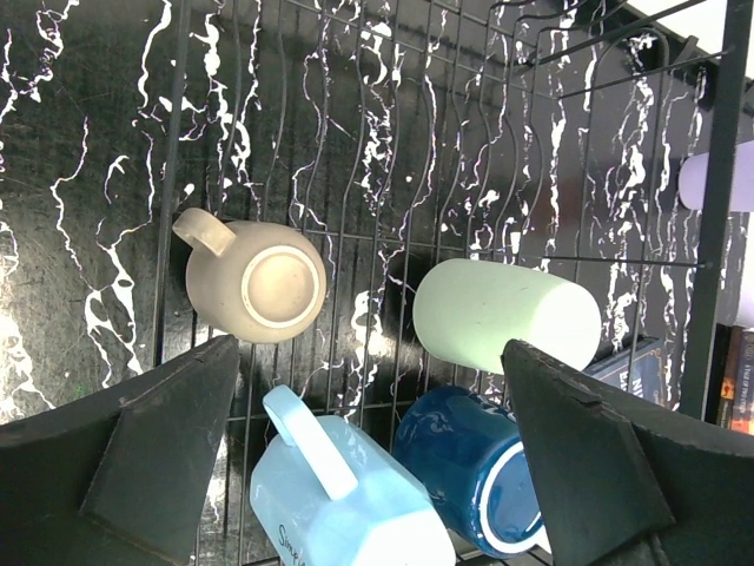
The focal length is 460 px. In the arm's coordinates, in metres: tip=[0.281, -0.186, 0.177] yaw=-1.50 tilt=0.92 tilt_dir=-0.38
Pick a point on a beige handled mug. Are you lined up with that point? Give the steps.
Beige handled mug: pixel (255, 274)
Spot straight below the gripper: (286, 315)
Error right in the image: about -0.016 m
Error up in the image: about 0.020 m
Image right, in the arm's axes = (cos(yaw), sin(yaw)) = (cos(-1.50), sin(-1.50)) = (0.071, -0.997)
Image up, in the arm's axes = (-sin(yaw), cos(yaw)) = (0.997, 0.071)
Move = error right * image right + error up * image up = -0.016 * (0.071, -0.997) + 0.020 * (0.997, 0.071) = (0.019, 0.017) m
Goal = tip + move = (0.281, -0.186) + (0.019, 0.017) = (0.300, -0.169) m
Distance to move = sqrt(0.019^2 + 0.017^2) = 0.025 m
Lined up (within 0.02 m)? 0.025 >= 0.02, so no
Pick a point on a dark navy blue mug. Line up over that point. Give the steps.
Dark navy blue mug: pixel (456, 441)
Spot straight below the gripper: (286, 315)
Error right in the image: about 0.109 m
Error up in the image: about -0.084 m
Image right, in the arm's axes = (cos(yaw), sin(yaw)) = (cos(-1.50), sin(-1.50)) = (0.071, -0.997)
Image up, in the arm's axes = (-sin(yaw), cos(yaw)) = (0.997, 0.071)
Move = error right * image right + error up * image up = 0.109 * (0.071, -0.997) + (-0.084) * (0.997, 0.071) = (-0.076, -0.115) m
Goal = tip + move = (0.281, -0.186) + (-0.076, -0.115) = (0.205, -0.301) m
Distance to move = sqrt((-0.076)^2 + (-0.115)^2) = 0.138 m
Lined up already (within 0.02 m)? 0.138 >= 0.02, so no
